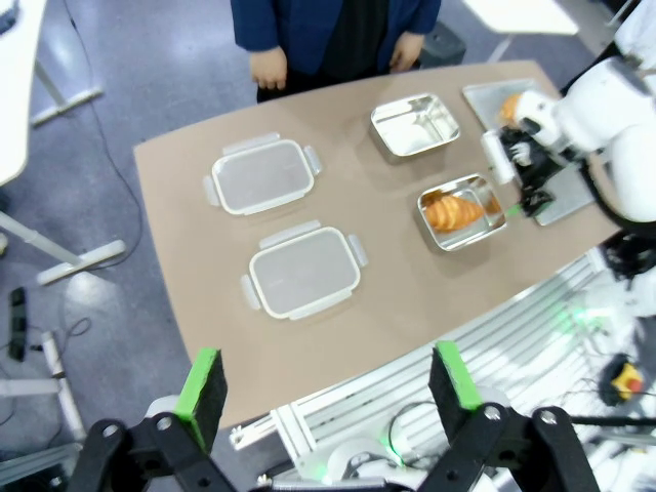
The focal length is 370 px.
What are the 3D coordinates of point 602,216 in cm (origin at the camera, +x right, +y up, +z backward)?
(76.2, 9.7, -83.3)

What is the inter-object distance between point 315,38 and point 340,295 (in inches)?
22.75

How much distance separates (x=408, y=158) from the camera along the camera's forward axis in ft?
2.445

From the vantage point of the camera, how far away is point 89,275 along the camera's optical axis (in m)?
1.456

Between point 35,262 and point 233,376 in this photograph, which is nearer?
point 233,376

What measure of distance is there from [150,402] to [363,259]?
3.979ft

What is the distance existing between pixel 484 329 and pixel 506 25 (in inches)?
40.17

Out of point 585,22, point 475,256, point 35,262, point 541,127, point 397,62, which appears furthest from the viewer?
point 585,22

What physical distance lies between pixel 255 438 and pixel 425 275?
558 mm

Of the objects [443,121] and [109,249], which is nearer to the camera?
[443,121]

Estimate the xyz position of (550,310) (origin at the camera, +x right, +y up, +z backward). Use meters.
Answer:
(0.608, -0.159, -0.880)

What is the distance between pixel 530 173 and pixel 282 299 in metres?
0.467

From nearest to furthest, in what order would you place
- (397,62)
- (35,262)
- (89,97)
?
(397,62) < (35,262) < (89,97)

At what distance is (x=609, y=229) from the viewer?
82.5cm

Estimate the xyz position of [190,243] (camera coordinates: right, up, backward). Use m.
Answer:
(-0.259, 0.015, -0.667)

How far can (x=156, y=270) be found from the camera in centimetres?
151.0

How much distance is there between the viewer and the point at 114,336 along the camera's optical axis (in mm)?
1406

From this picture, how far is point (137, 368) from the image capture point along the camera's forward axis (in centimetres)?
138.6

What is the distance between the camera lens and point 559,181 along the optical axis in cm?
83.5

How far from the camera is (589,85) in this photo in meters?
0.354

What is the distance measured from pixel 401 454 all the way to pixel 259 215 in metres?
0.591

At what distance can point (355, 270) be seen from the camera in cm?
69.3
